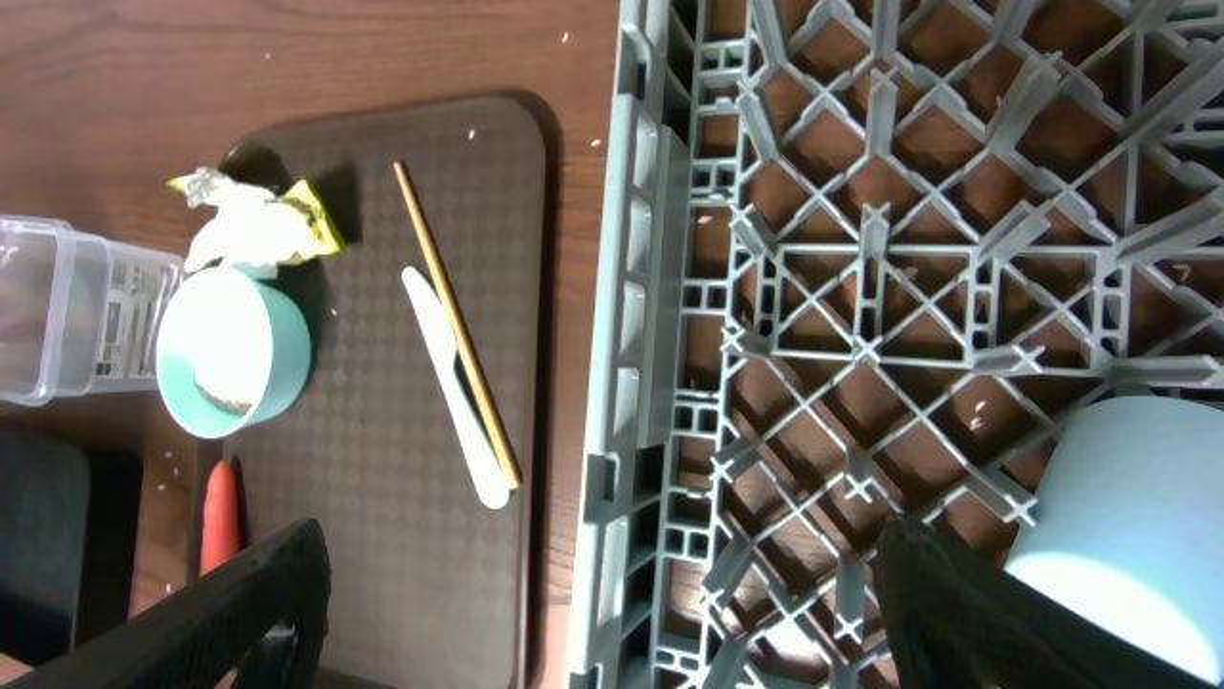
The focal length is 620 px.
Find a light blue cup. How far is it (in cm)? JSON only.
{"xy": [232, 328], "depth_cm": 45.9}
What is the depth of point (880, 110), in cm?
29.0
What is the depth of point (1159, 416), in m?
0.221
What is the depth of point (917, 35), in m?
0.317
